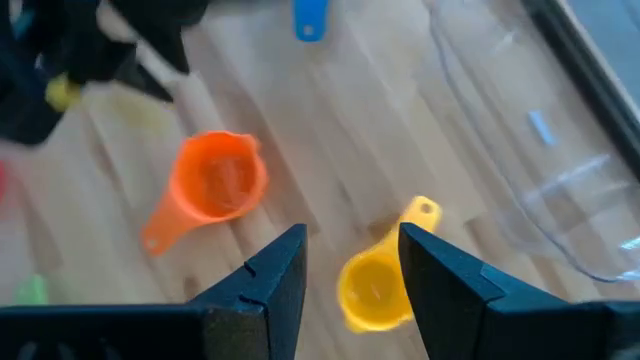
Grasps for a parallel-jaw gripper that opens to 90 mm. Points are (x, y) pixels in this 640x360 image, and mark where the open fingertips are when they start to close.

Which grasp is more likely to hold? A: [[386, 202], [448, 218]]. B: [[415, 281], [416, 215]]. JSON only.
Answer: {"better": "A", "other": "finger_hits_object"}

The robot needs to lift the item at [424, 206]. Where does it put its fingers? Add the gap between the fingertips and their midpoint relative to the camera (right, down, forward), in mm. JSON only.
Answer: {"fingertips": [[413, 231], [421, 188]], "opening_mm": 46, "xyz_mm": [95, 30, 337]}

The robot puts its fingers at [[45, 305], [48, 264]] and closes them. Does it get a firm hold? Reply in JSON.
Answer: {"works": true}

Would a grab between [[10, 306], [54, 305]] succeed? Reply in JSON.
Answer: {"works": false, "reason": "slips"}

